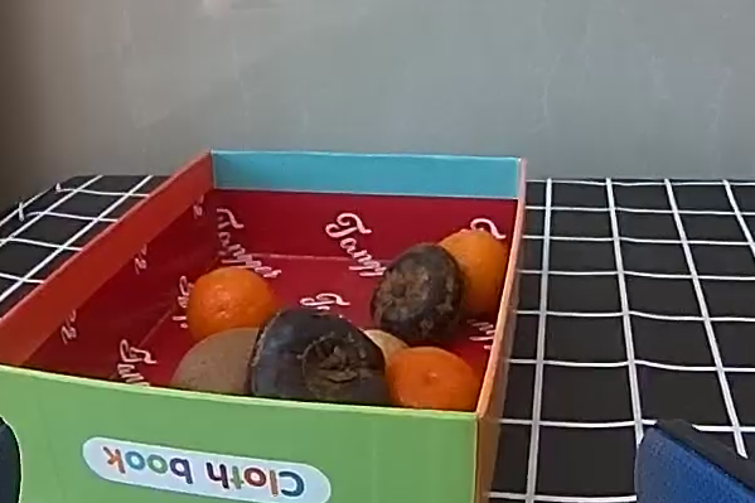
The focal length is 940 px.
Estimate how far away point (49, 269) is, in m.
0.512
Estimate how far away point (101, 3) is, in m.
0.689
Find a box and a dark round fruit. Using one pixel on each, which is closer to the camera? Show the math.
Box: pixel (334, 219), depth ≈ 49.3 cm
Dark round fruit: pixel (306, 356), depth ≈ 28.5 cm
Depths: 28.5 < 49.3
Closer to the camera: dark round fruit
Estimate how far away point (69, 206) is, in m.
0.605
